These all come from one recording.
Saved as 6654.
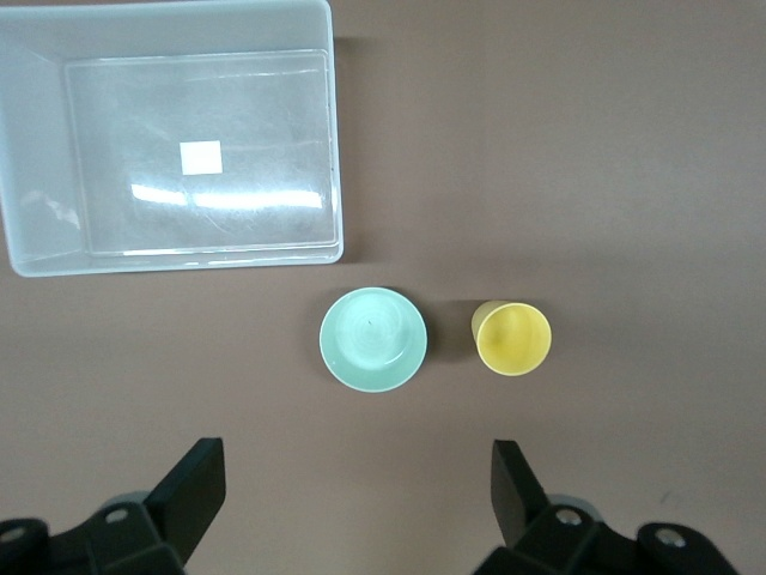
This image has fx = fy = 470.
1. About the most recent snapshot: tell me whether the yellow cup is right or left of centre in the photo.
right
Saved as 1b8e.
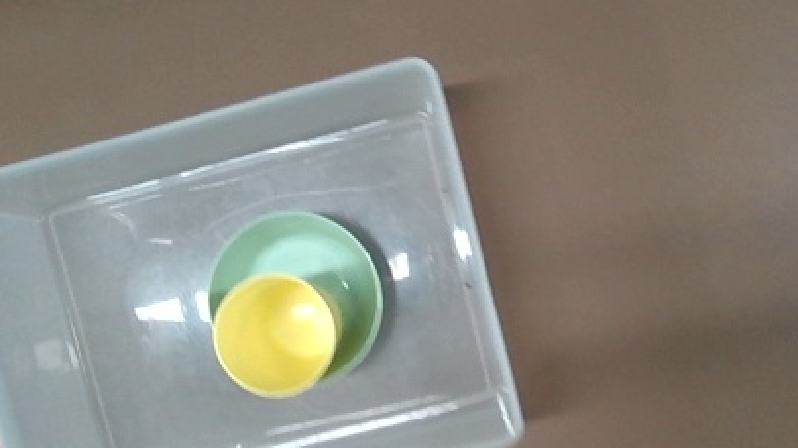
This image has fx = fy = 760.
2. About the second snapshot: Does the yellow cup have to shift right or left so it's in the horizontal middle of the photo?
right
